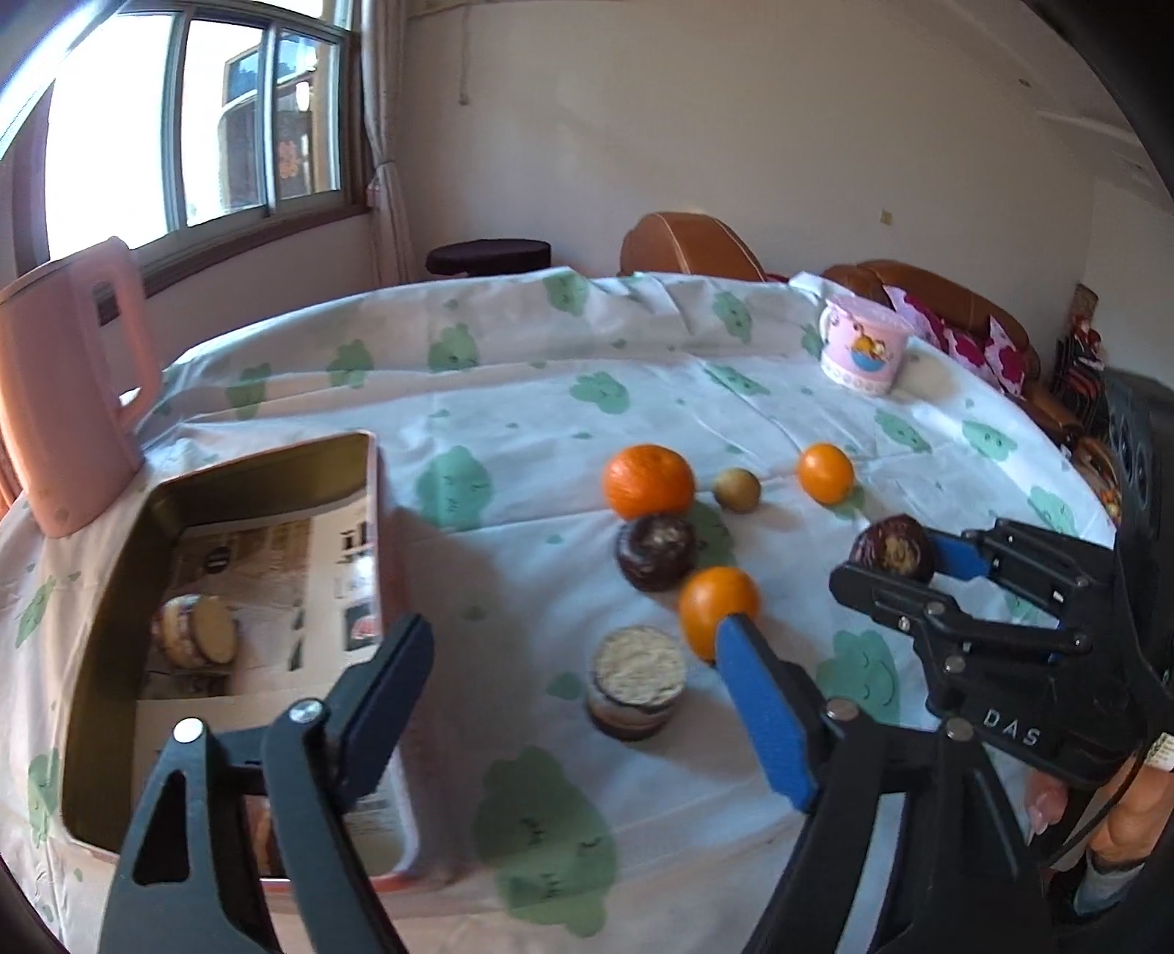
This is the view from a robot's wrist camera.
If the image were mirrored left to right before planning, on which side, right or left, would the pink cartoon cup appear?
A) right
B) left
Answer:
B
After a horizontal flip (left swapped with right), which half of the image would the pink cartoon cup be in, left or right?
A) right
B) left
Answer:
B
